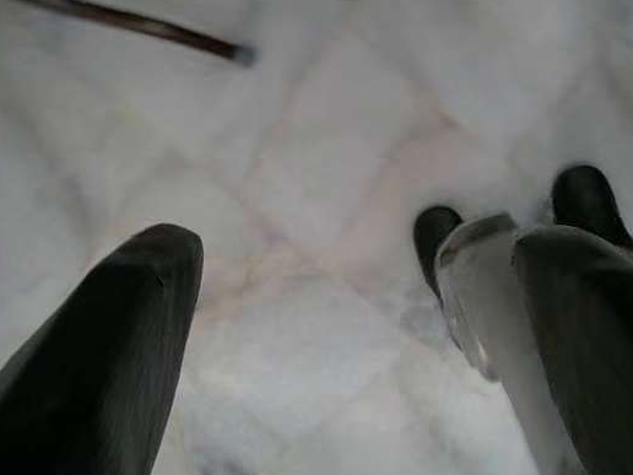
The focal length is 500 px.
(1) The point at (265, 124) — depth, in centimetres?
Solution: 61.8 cm
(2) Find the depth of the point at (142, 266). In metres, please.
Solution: 0.077 m
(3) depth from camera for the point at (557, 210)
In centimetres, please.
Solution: 59.0 cm
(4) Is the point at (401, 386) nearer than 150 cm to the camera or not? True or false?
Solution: true
